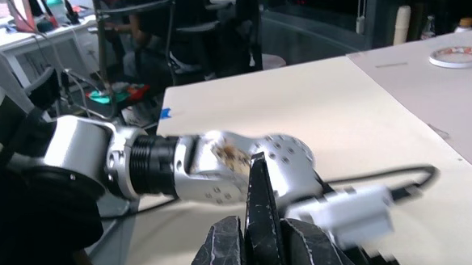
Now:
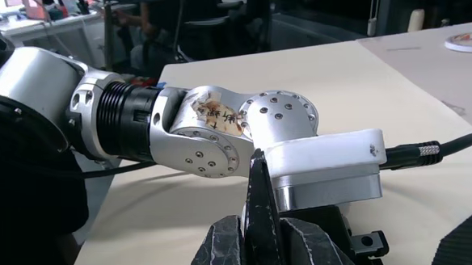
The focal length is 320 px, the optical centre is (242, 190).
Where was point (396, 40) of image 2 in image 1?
[384, 55]
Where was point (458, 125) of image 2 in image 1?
[443, 151]
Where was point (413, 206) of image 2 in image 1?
[404, 237]
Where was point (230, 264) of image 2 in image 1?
on the gripper
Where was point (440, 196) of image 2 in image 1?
[426, 227]
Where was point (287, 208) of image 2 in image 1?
out of view
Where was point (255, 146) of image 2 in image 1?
hidden
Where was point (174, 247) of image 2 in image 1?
out of view
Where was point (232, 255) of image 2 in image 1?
on the gripper
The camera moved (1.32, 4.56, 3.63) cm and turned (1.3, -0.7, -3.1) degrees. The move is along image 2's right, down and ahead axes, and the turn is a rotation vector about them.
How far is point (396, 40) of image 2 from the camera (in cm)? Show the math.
Match in image 1: (384, 55)
Lens distortion: small
Corrected for the turn = (384, 55) rotated by (-1.3, 0.7, 3.1) degrees = (394, 71)
Disparity in y = 71 − 40 = 31 px
Pixels from centre = 71 − 190 = -119 px
Depth = (focal length × move down − pixels from centre × move ahead) / disparity = (320 × 4.56 − (-119) × 3.63) / 31 = (1459.2 − (-431.97)) / 31 = 1891.17 / 31 = 61.0 cm
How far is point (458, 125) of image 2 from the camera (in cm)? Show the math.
Match in image 1: (443, 151)
Lens distortion: small
Corrected for the turn = (443, 151) rotated by (-1.3, 0.7, 3.1) degrees = (450, 169)
Disparity in y = 169 − 125 = 44 px
Pixels from centre = 169 − 190 = -21 px
Depth = (focal length × move down − pixels from centre × move ahead) / disparity = (320 × 4.56 − (-21) × 3.63) / 44 = (1459.2 − (-76.23)) / 44 = 1535.43 / 44 = 34.9 cm
